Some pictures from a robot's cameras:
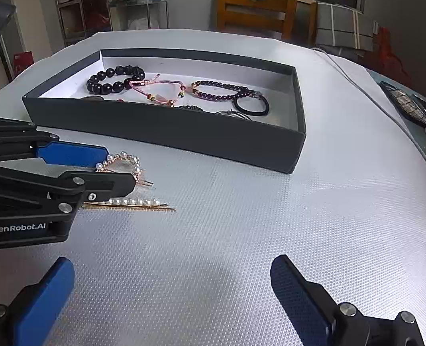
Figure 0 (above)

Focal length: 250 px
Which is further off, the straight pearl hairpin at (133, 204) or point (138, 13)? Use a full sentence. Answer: In this photo, of the straight pearl hairpin at (133, 204) and point (138, 13), the more distant one is point (138, 13).
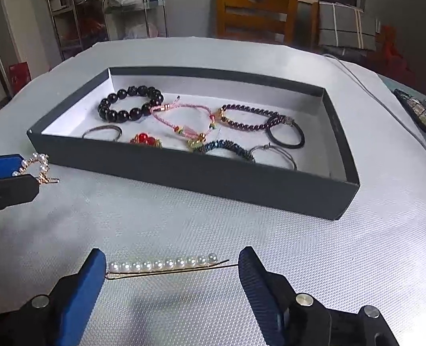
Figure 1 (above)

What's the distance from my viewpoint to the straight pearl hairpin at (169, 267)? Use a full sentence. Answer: From the viewpoint of this photo, the straight pearl hairpin at (169, 267) is 14.7cm away.
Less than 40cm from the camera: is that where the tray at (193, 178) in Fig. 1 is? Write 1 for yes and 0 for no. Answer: 1
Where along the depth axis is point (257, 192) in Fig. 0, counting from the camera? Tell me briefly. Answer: Measured from the camera, point (257, 192) in Fig. 0 is 18.3cm away.
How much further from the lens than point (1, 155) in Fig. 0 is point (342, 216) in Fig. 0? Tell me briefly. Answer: Depth-wise, point (342, 216) in Fig. 0 exceeds point (1, 155) in Fig. 0 by 5.5cm.
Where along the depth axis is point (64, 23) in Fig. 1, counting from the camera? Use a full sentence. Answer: Judging by eye, point (64, 23) in Fig. 1 is 184.2cm from the camera.
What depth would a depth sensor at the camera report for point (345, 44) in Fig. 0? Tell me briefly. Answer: From the lens, point (345, 44) in Fig. 0 is about 92.9cm away.
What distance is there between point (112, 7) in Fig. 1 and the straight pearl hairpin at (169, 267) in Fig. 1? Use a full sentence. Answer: Point (112, 7) in Fig. 1 and the straight pearl hairpin at (169, 267) in Fig. 1 sit about 137.3cm from each other.
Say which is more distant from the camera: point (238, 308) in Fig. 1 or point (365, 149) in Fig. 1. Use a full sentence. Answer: Given point (238, 308) in Fig. 1 and point (365, 149) in Fig. 1, the farther one from the lens is point (365, 149) in Fig. 1.
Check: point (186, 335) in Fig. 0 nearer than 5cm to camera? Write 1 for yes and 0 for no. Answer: 0
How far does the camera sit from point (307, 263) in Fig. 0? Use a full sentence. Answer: Judging by eye, point (307, 263) in Fig. 0 is 14.2cm from the camera.
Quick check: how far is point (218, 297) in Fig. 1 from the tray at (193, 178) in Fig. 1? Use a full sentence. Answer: The 3D distance between point (218, 297) in Fig. 1 and the tray at (193, 178) in Fig. 1 comes to 8.7cm.
